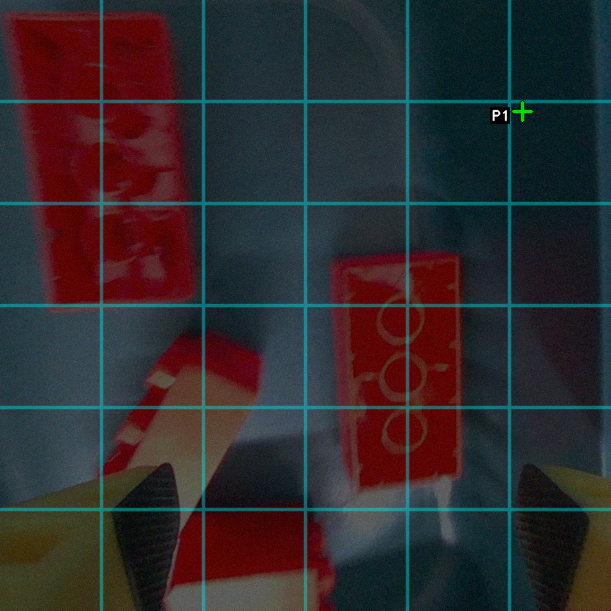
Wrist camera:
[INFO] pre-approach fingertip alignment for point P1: right by 3.8 centimetres, then up by 6.0 centimetres
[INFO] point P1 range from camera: 11.1 centimetres
